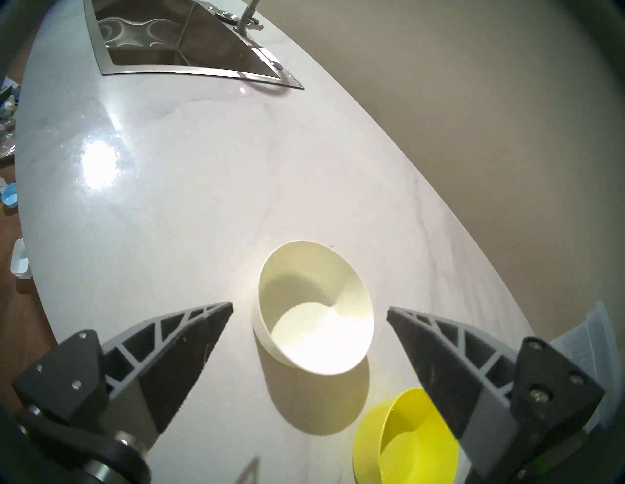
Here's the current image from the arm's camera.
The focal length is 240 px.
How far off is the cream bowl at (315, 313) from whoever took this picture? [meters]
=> 0.247 meters
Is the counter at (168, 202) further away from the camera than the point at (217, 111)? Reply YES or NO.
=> NO
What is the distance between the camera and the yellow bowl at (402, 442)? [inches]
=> 8.3 inches
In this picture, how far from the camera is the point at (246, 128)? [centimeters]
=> 34.9 centimeters
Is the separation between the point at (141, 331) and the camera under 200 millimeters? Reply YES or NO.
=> YES
